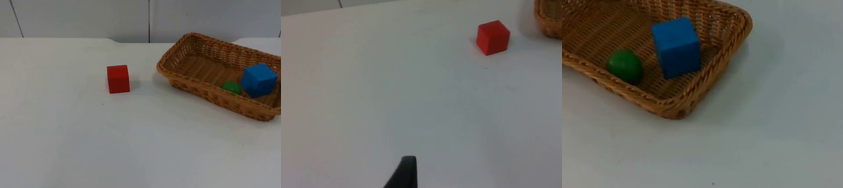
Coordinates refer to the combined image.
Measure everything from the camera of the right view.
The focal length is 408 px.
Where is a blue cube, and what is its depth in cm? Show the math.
Position in the image: (676, 47)
Edge pixels: (671, 20), (684, 74)
Span in the image = √((684 - 671)² + (74 - 20)²) = 56 px
Actual span ≈ 7.0 cm
Depth = focal length × actual span / span in the image = 408 × 7.0 / 56 = 51.0 cm
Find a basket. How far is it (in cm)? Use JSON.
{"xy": [673, 106], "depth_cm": 44.1}
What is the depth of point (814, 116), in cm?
50.2
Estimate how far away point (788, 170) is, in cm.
45.7
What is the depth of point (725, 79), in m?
0.548
